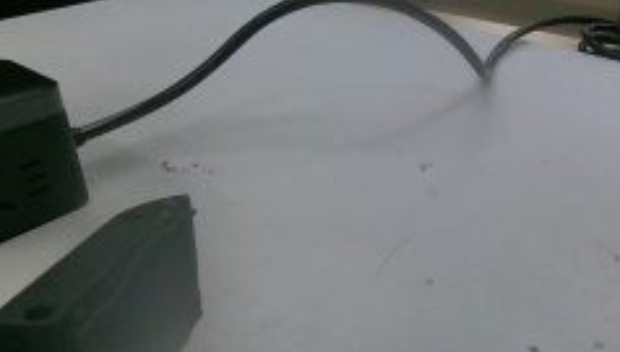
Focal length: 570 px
Does the spot at 577,230 or the spot at 332,16 sit farther from the camera? Format: JSON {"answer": "spot at 332,16"}
Is the spot at 188,147 farther from the camera than the spot at 548,9? Format: JSON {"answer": false}
Please tell me the depth of the spot at 293,316 as seen from the camera. (Unit: m) Round it. Format: JSON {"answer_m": 0.20}
Tell me the distance between the camera and the spot at 509,162. (Unit: m) Round it. Format: JSON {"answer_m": 0.28}
please estimate depth for the spot at 577,14
(Unit: m) Round it. Format: JSON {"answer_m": 1.44}
Between the spot at 548,9 and the spot at 577,14, what's the distance? (Unit: m) Round it. Format: JSON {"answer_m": 0.08}
If you measured straight from the spot at 509,162 to the spot at 577,230 with a ruler, what would you get? (Unit: m) Round it. Format: JSON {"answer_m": 0.06}
Please estimate how far the spot at 293,316 lies from the spot at 188,147. (Unit: m) Round it. Format: JSON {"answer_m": 0.15}
